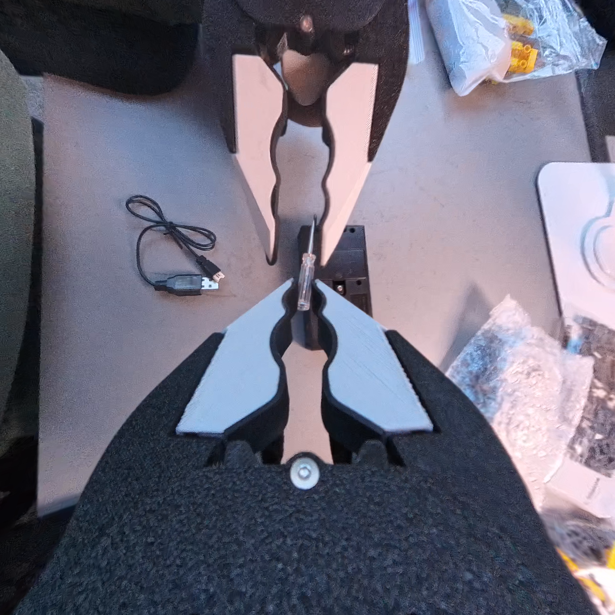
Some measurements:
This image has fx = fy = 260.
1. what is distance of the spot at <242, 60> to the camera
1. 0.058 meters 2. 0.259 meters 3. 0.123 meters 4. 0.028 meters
3
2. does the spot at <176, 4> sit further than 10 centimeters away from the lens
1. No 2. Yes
2
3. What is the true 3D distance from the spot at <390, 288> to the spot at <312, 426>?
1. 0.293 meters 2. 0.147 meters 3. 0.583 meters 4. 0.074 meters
2
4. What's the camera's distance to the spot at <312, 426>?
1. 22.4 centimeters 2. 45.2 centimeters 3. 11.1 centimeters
1
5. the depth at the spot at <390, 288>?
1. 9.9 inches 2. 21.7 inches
1
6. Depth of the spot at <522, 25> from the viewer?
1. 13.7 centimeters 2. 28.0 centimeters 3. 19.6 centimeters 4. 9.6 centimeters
2
